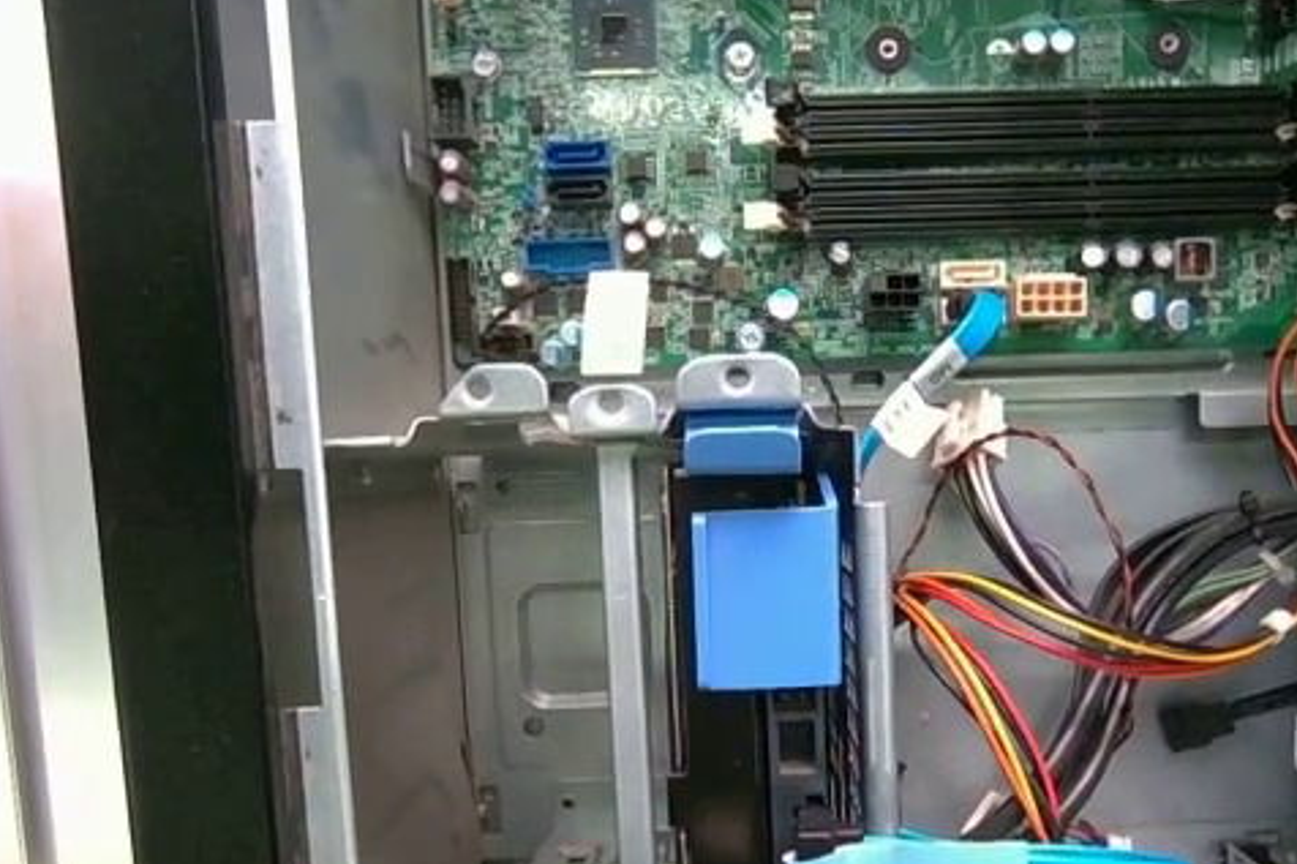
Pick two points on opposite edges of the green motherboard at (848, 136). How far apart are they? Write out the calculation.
Physical span ≈ 21.8 cm
Opposite edges: (434, 136), (1279, 136)
Span in the image = 1279 - 434 = 845 px
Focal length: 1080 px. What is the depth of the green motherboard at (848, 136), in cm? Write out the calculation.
Distance from the camera = focal length * physical span / span in the image = 1080 * 21.8 / 845 = 27.9 cm
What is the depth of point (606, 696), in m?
0.309
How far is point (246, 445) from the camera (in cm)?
13.5
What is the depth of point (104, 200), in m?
0.129
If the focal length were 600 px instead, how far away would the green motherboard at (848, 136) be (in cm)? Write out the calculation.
Distance from the camera = focal length * physical span / span in the image = 600 * 21.8 / 845 = 15.5 cm
